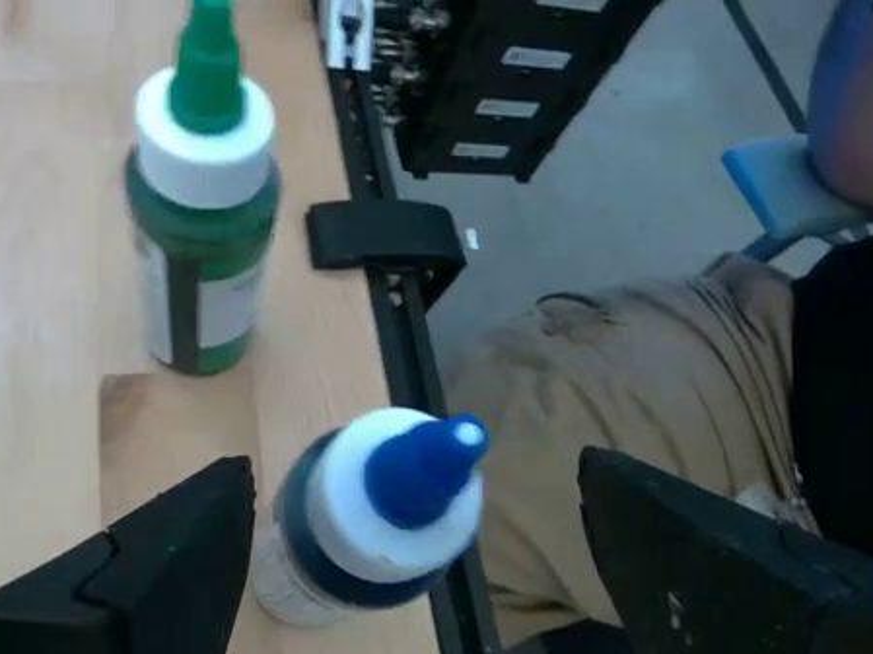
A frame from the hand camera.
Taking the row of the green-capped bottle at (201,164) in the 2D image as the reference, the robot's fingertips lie below it.
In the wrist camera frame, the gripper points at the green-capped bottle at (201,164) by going up.
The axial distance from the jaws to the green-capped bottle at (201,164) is 20 millimetres.
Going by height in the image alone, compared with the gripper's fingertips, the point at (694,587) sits lower.
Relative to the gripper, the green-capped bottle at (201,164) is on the left.
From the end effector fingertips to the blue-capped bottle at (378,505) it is 23 millimetres.
